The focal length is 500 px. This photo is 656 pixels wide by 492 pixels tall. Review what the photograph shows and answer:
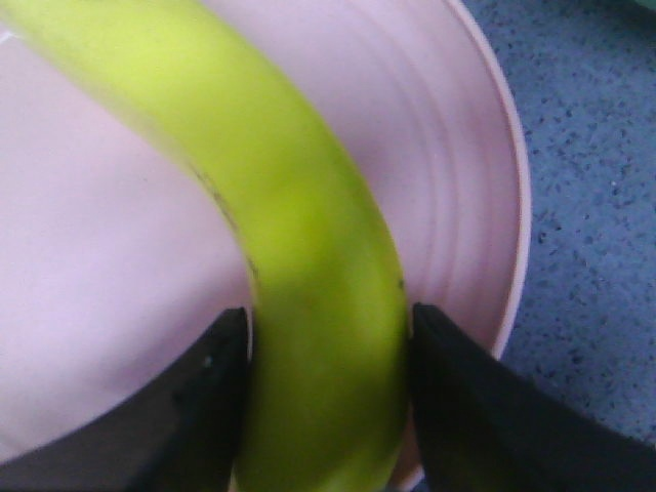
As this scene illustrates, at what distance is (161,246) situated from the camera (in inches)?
5.95

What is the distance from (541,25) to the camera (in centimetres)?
17.8

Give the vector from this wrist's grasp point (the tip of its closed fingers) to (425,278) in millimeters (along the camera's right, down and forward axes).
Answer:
(28, -18, 28)

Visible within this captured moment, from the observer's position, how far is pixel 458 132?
0.494 feet

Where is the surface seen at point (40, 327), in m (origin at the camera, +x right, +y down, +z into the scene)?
(-0.081, 0.029, 0.143)

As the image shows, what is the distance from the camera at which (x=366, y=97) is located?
16.2 centimetres

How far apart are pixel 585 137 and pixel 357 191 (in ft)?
0.326

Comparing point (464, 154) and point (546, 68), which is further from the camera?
point (546, 68)

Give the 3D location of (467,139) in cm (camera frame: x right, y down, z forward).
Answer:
(4.1, -2.5, 14.9)

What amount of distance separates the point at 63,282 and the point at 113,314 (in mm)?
18

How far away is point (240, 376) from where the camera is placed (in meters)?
0.098

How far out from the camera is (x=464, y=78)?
0.496 ft

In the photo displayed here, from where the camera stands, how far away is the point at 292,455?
96 mm

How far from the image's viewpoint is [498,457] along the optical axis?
63 mm

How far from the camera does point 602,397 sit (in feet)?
0.496

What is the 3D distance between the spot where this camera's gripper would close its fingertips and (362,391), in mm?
18

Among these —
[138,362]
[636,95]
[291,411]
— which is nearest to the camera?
[291,411]

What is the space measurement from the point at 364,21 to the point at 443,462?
0.429 ft

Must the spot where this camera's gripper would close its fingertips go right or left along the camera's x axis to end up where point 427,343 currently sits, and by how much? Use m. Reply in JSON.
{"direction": "right", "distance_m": 0.020}

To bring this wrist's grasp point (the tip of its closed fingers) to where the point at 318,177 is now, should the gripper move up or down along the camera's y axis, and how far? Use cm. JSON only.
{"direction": "up", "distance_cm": 4.3}

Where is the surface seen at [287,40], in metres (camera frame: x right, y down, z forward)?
(-0.013, -0.061, 0.166)

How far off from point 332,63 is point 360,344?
10.0cm

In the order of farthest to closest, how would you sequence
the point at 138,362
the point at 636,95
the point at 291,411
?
the point at 636,95
the point at 138,362
the point at 291,411

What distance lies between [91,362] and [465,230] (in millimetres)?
111

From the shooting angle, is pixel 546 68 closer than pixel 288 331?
No

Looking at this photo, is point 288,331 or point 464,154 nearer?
point 288,331

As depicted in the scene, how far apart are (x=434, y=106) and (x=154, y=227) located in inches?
3.64
